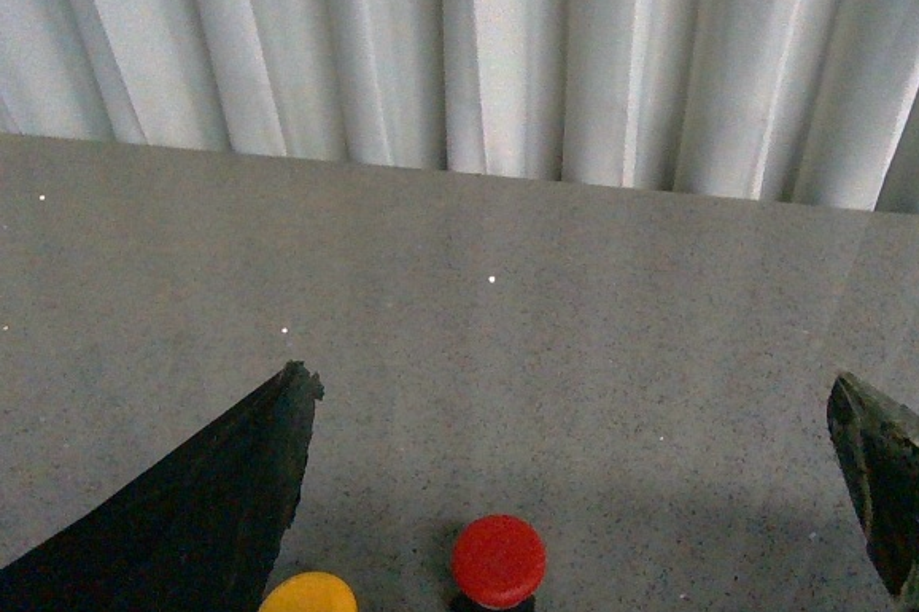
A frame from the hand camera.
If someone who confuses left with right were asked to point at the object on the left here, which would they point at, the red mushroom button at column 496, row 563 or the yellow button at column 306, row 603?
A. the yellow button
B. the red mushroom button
B
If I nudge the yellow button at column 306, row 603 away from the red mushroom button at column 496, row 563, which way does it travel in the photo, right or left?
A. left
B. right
A
